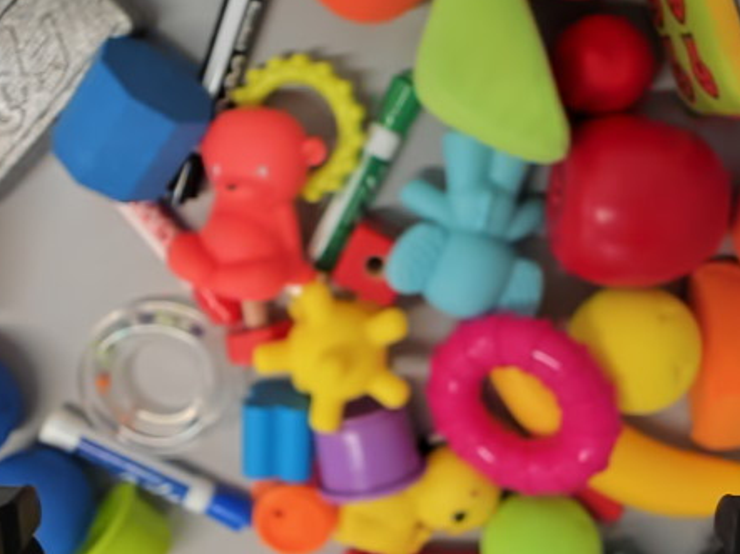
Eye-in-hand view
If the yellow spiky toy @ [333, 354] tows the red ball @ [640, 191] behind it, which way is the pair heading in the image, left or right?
left
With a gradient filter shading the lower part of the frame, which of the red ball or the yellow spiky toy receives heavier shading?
the yellow spiky toy
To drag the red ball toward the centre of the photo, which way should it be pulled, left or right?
left
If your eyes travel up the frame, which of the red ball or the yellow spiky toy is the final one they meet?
the red ball
